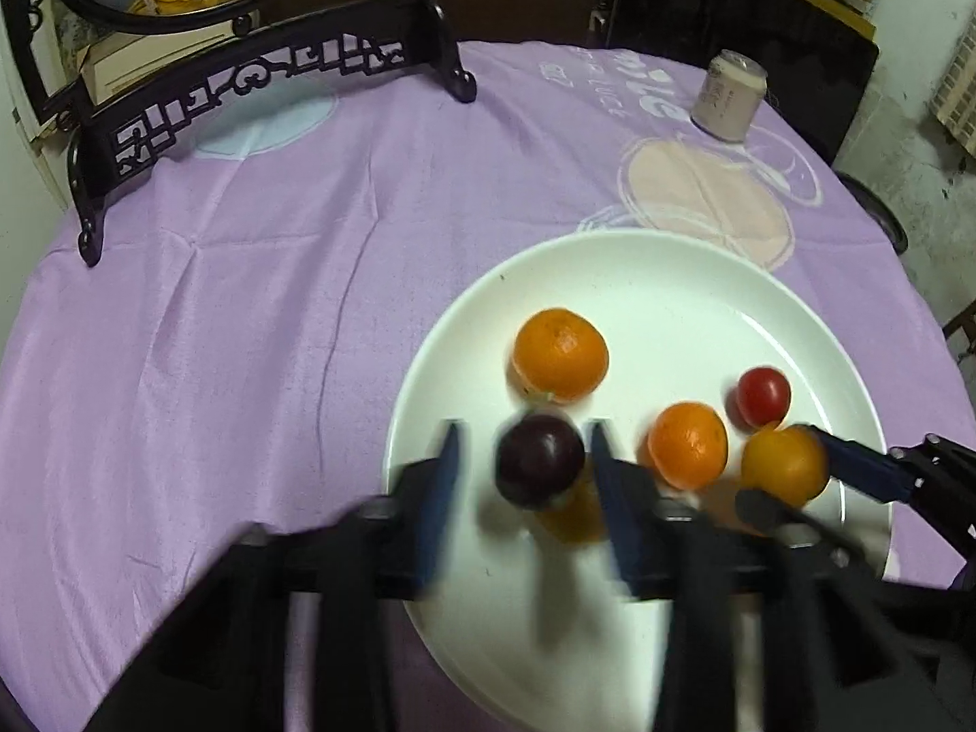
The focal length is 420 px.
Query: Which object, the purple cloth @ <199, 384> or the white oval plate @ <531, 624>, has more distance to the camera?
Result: the purple cloth
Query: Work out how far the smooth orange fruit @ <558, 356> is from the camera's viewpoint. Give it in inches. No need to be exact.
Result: 6in
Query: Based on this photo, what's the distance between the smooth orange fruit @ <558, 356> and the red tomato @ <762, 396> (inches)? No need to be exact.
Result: 4in
